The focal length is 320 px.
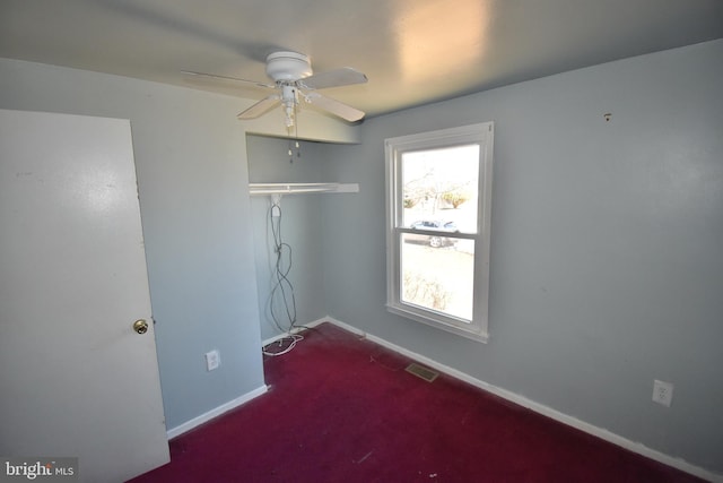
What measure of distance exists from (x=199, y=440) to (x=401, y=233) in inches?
84.6

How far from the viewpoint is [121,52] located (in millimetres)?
1478

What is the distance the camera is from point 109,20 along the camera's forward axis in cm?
120

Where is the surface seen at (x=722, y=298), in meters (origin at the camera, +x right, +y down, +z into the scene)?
(1.78, 0.28, 1.57)

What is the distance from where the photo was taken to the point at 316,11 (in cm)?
117

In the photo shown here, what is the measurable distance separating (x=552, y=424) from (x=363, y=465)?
128cm

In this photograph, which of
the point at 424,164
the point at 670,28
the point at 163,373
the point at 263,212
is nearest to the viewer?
the point at 670,28

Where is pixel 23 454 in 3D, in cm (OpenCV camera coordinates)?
(-159, 100, 149)

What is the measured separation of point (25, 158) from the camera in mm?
1391

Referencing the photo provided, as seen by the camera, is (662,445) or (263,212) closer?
(662,445)

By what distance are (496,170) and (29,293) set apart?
8.79 ft

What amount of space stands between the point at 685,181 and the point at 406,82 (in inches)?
61.7

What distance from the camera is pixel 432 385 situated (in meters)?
2.57

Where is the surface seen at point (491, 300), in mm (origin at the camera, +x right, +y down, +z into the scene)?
(971, 437, 2365)

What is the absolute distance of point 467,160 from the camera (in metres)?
2.40

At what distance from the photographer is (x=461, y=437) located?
2.03 metres

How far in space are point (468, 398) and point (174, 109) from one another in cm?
283

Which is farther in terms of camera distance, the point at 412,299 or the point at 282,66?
the point at 412,299

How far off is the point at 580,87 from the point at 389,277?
6.50ft

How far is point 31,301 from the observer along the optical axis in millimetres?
1449

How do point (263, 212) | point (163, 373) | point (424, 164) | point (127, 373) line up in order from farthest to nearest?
point (263, 212)
point (424, 164)
point (163, 373)
point (127, 373)

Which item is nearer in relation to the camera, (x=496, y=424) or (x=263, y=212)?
(x=496, y=424)

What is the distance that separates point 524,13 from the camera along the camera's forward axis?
1.21 meters
